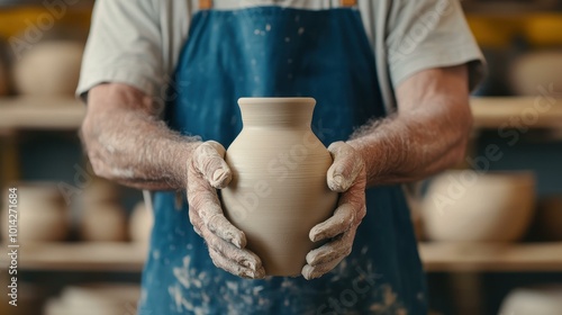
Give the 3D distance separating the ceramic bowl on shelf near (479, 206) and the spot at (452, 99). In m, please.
1.14
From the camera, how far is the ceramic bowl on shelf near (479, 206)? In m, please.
2.93
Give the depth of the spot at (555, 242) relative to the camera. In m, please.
2.97
